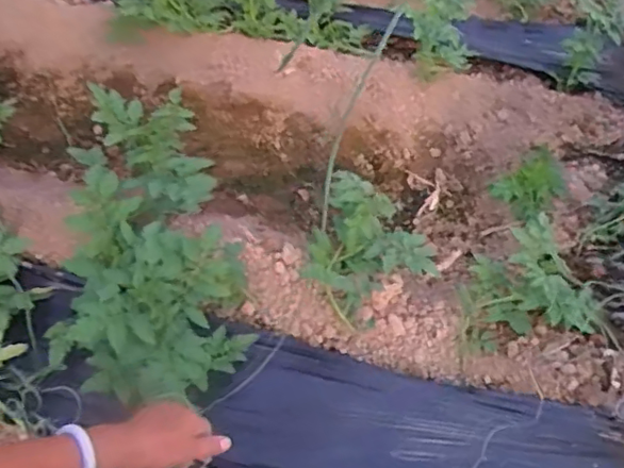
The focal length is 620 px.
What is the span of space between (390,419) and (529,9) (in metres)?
2.014

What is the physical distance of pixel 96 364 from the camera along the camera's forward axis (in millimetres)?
1351

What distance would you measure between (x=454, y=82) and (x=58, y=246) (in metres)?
1.513

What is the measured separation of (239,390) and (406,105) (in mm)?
1292

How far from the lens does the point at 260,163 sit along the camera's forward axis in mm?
2254

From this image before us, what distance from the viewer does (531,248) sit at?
1671 millimetres

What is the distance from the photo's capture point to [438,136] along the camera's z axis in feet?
7.421

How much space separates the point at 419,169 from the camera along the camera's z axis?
2246 mm

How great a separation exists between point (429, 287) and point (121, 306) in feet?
2.987

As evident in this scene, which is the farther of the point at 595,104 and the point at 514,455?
the point at 595,104

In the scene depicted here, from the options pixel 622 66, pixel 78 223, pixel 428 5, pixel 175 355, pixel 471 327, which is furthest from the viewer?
pixel 622 66

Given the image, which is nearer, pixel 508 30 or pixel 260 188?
pixel 260 188

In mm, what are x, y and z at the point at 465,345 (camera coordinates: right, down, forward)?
(407, 294, 1627)

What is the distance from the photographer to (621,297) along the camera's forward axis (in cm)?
170.6

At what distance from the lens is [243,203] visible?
2.074 meters

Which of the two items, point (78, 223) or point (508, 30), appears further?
point (508, 30)

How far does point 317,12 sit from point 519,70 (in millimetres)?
829

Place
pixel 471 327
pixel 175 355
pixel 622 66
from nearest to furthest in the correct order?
1. pixel 175 355
2. pixel 471 327
3. pixel 622 66

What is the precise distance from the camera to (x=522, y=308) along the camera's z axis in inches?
61.96

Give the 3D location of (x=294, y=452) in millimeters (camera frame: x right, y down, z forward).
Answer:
(-40, 500, 1407)

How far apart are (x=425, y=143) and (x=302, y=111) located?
464 mm

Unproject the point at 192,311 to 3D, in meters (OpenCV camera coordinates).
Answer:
(-0.274, 0.177, 1.411)

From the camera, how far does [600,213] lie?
1.900 m
